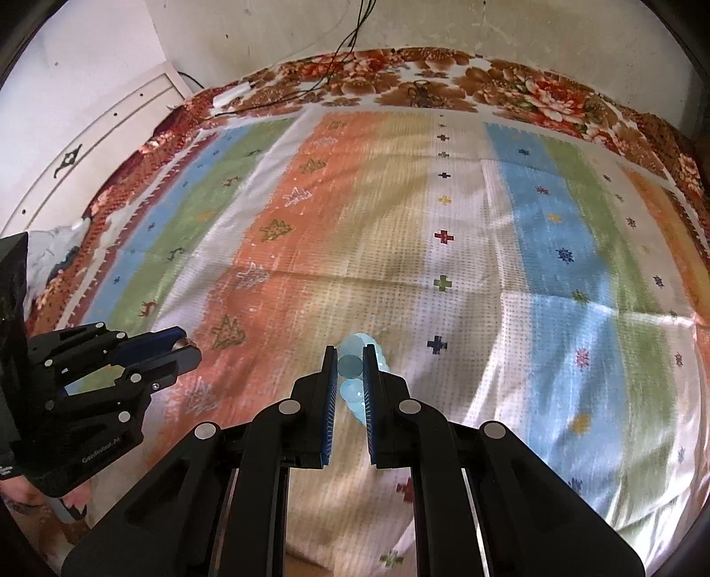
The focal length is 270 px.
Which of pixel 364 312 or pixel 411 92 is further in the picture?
pixel 411 92

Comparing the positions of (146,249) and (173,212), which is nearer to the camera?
(146,249)

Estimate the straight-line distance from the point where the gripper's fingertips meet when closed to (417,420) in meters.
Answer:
0.061

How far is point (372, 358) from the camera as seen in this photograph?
0.359ft

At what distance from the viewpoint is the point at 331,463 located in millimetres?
171

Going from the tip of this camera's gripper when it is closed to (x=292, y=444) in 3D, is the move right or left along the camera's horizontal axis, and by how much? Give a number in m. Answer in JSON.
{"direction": "left", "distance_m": 0.019}

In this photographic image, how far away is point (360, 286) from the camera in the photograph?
248 millimetres

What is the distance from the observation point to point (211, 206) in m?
0.368

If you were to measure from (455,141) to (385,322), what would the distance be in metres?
0.336

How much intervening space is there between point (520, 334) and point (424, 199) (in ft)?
0.612

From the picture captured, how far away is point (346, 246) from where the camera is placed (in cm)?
27.8

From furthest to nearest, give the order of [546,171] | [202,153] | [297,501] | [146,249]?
[202,153] → [146,249] → [546,171] → [297,501]

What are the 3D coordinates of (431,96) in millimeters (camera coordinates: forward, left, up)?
(495, -178, 449)

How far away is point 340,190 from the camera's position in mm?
335

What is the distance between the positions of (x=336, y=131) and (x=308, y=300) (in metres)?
0.348

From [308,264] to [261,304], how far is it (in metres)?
0.062

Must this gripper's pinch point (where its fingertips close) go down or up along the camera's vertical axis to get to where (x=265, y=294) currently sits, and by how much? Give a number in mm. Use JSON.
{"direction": "up", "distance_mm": 33}

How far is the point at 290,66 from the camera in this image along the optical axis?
675 mm

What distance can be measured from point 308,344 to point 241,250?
6.05 inches

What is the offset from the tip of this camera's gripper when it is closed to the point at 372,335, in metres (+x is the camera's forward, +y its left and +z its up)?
(0.094, -0.014, 0.000)

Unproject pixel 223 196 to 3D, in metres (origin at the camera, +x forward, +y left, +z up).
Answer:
(0.376, 0.205, 0.149)

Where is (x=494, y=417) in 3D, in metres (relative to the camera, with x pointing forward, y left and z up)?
(0.168, -0.104, -0.094)

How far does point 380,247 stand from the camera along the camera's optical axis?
0.270m

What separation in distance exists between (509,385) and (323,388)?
16.0cm

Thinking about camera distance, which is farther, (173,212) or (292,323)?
(173,212)

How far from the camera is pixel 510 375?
7.17 inches

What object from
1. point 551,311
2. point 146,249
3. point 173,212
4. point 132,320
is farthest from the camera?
point 173,212
